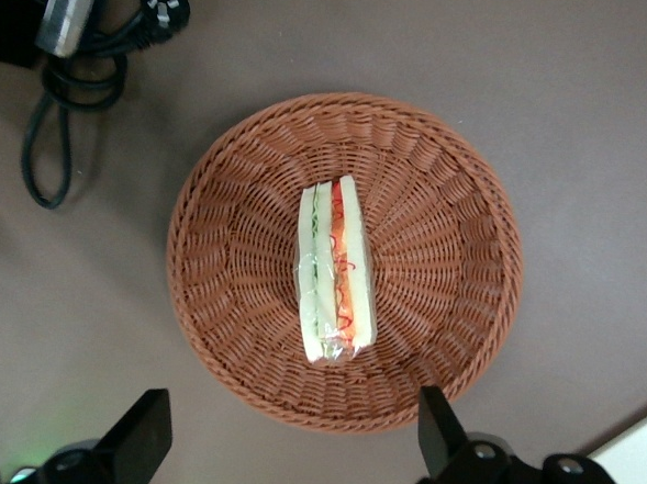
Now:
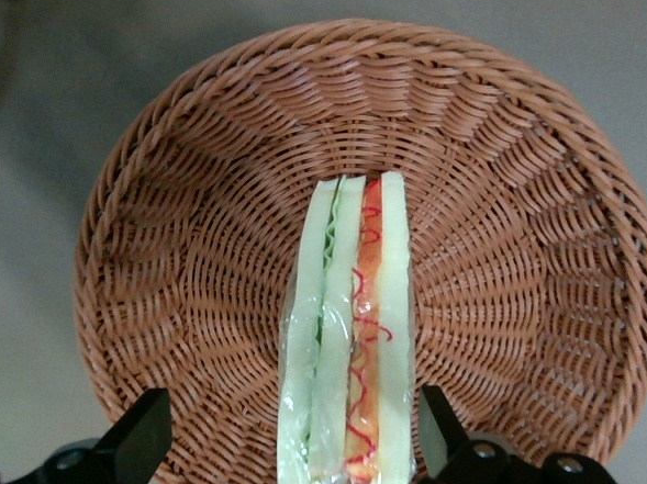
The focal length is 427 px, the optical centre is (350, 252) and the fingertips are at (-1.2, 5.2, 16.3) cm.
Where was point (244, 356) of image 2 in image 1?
[276, 310]
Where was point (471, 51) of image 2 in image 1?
[374, 102]
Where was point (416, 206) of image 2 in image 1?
[366, 194]
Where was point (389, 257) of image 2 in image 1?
[349, 225]
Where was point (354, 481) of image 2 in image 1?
[343, 338]
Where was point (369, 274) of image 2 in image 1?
[339, 236]
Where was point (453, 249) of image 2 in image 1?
[394, 217]
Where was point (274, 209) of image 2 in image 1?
[279, 211]
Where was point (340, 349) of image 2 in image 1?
[328, 279]
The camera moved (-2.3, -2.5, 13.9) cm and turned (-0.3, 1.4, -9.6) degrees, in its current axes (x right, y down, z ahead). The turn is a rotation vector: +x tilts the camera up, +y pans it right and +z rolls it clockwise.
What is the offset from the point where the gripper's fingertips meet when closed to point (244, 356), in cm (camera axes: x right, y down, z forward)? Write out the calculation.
Same point in image 1: (276, 310)
Lens distortion: small
With the camera's turn undone = (276, 310) rotated by (0.3, -1.4, 9.6) degrees = (257, 294)
Shift in y = 294 - 356 = -62 px
Pixels from centre = 294 - 252 = 42 px
Depth = (focal length · move down - pixels from centre · move ahead) / shift = (427 · (-2.5) - 42 · 13.9) / (-62) = (-1067.5 - 583.8) / (-62) = -1651.3 / (-62) = 26.6 cm
Right of the camera = (x - centre x) · depth / focal length = (244 - 350) · 26.6 / 427 = -6.6 cm
Down from the camera = (y - centre y) · depth / focal length = (356 - 252) · 26.6 / 427 = 6.5 cm
Offset = (right, down, depth) - fingertips = (-6.6, 6.5, 26.6) - (-1.2, 5.2, 16.3) = (-5.4, 1.3, 10.3) cm
Would the fingertips close on that exact spot? no
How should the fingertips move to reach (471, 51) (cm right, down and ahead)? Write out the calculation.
Same point in image 1: (374, 102)
Lens distortion: small
With the camera's turn undone = (374, 102) rotated by (0.3, -1.4, 9.6) degrees = (388, 105)
Shift in x = 388 - 471 = -83 px
Pixels from centre = 388 - 350 = 38 px
Depth = (focal length · move right - pixels from centre · move ahead) / shift = (427 · (-2.3) - 38 · 13.9) / (-83) = (-982.1 - 528.2) / (-83) = -1510.3 / (-83) = 18.2 cm
Right of the camera = (x - centre x) · depth / focal length = (471 - 350) · 18.2 / 427 = 5.2 cm
Down from the camera = (y - centre y) · depth / focal length = (51 - 252) · 18.2 / 427 = -8.6 cm
Offset = (right, down, depth) - fingertips = (5.2, -8.6, 18.2) - (-1.2, 5.2, 16.3) = (6.4, -13.8, 1.9) cm
Would the fingertips close on that exact spot? no
